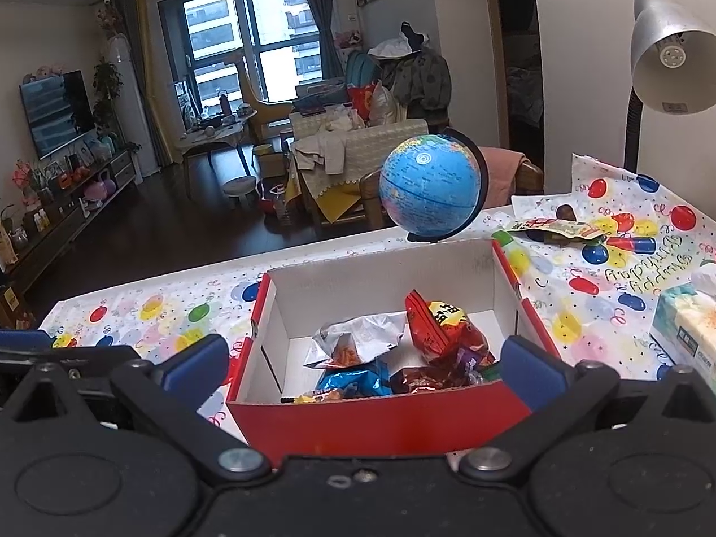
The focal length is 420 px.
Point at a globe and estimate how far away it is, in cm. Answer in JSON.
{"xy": [429, 186], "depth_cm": 51.5}
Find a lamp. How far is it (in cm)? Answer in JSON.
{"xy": [675, 53], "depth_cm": 36.5}
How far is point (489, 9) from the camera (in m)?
1.946
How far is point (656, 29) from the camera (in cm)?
34.3
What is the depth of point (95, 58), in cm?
377.4
